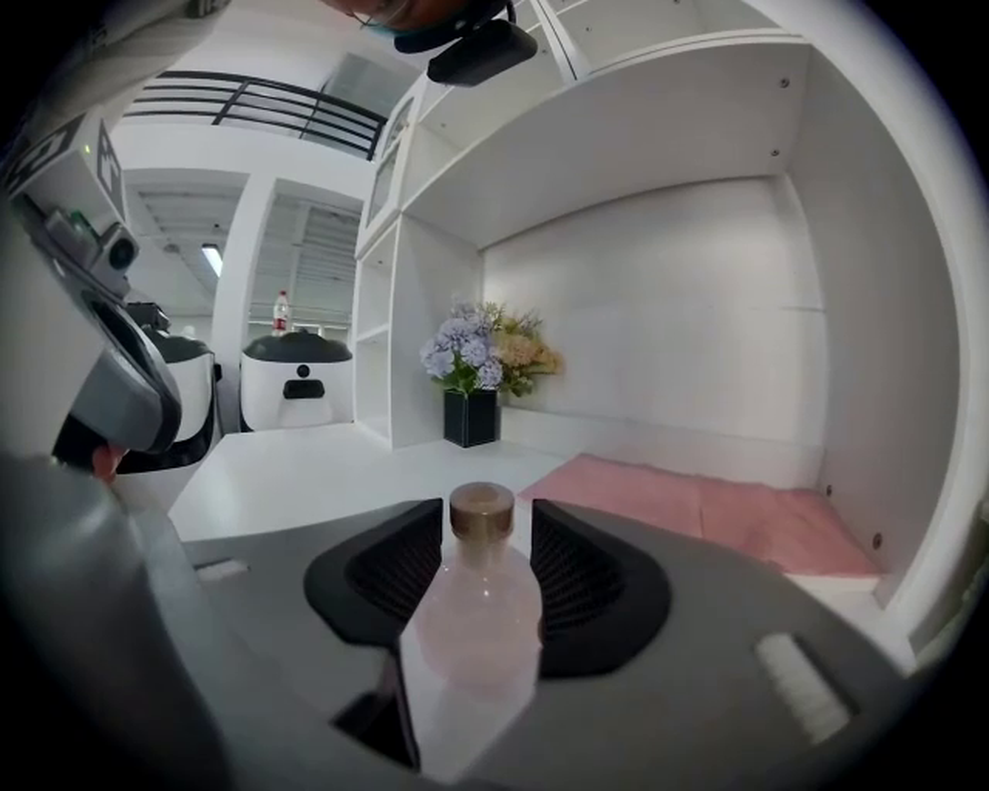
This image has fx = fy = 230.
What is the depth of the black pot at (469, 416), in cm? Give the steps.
Physical size ≈ 11.6 cm
Edges: (444, 419), (498, 419)
Size in pixels = 498 − 444 = 54 px
Distance from the camera = focal length × physical size / size in pixels = 230 × 11.6 / 54 = 49.4 cm
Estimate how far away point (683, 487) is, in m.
0.238
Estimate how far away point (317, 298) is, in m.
3.225
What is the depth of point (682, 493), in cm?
22.5
